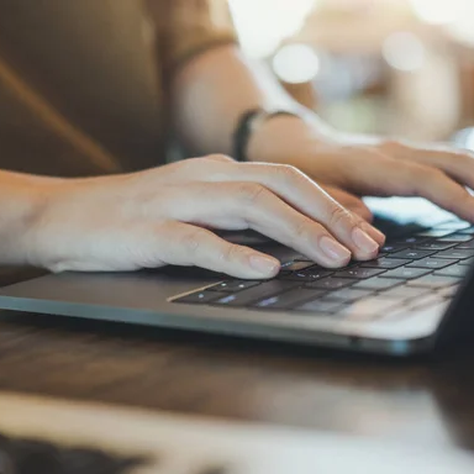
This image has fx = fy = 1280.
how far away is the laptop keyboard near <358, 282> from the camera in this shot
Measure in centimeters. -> About 61.9 centimeters.
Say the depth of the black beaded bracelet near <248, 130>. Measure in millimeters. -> About 1028 millimeters.
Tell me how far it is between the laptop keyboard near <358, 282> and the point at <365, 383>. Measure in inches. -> About 3.8 inches.
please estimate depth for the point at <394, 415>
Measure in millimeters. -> About 501 millimeters.
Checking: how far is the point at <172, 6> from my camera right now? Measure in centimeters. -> About 112.8 centimeters.
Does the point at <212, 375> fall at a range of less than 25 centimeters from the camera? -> No.
